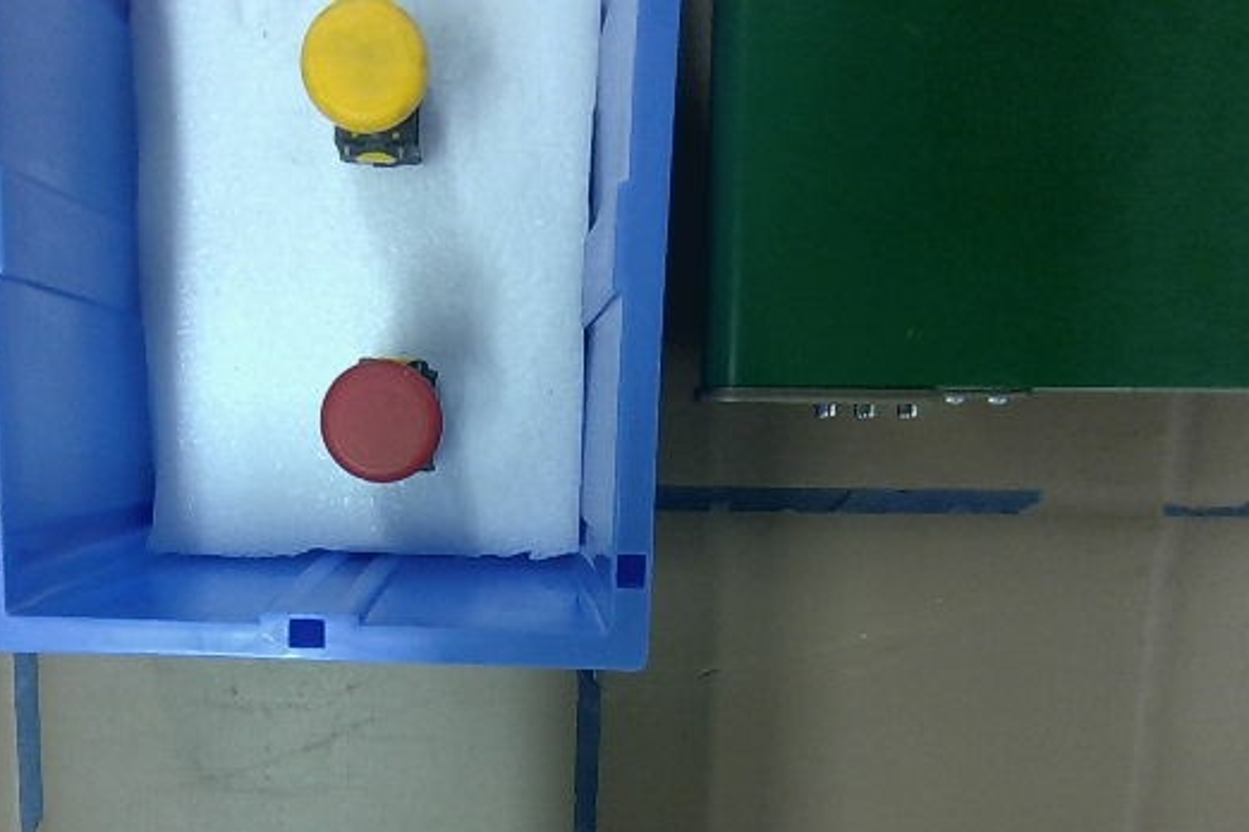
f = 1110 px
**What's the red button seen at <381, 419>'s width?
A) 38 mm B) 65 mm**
A

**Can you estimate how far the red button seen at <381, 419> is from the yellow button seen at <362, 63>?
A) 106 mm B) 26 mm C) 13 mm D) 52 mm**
A

